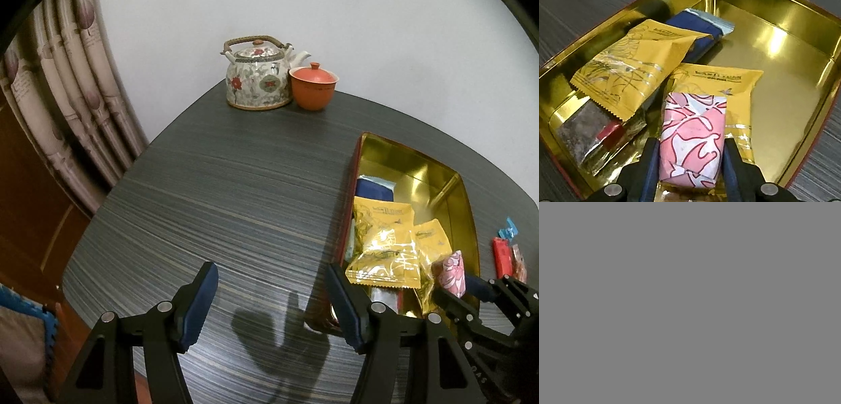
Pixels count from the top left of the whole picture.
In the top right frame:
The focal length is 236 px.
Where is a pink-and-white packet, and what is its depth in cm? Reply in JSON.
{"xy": [692, 137], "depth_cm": 11.0}
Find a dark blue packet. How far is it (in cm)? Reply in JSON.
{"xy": [706, 23], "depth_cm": 22.4}
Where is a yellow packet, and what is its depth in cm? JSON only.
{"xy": [721, 85], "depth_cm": 15.6}
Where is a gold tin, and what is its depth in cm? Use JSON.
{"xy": [824, 69], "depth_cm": 20.7}
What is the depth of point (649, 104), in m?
0.158
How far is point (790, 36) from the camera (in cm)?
23.5
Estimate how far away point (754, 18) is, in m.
0.254
